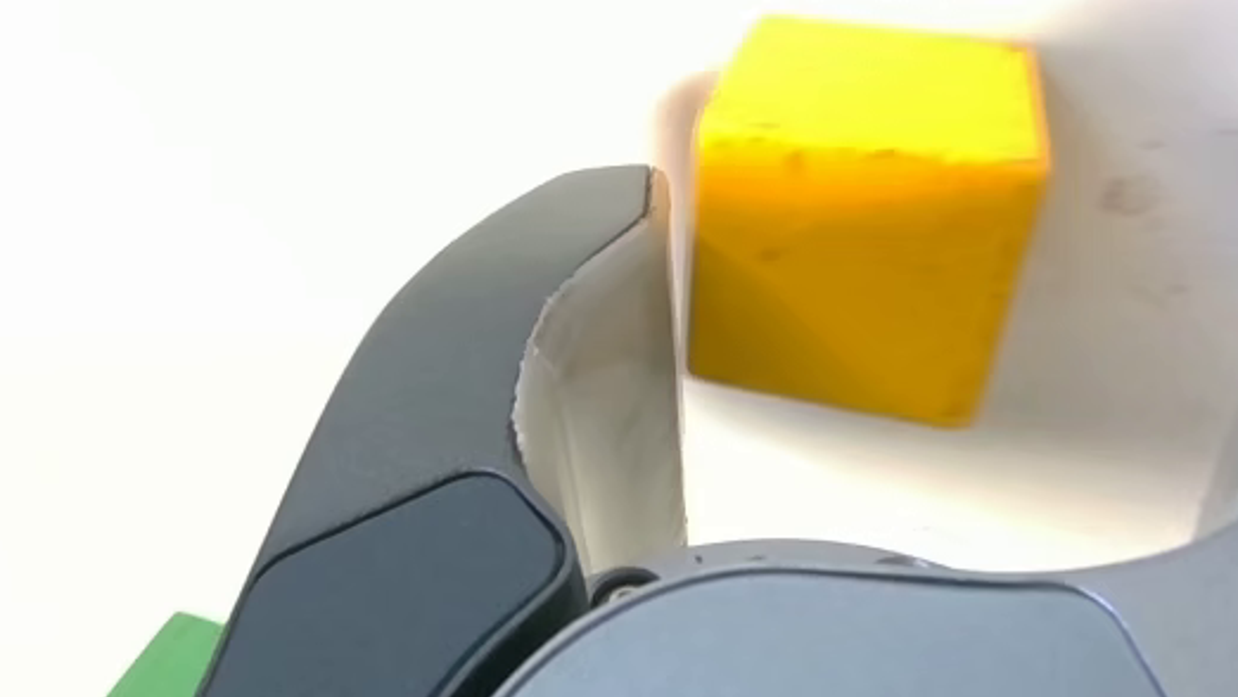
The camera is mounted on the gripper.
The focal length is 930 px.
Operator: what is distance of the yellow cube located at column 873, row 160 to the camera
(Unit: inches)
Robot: 4.2 inches.
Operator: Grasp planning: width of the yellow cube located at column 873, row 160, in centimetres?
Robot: 3.9 centimetres.
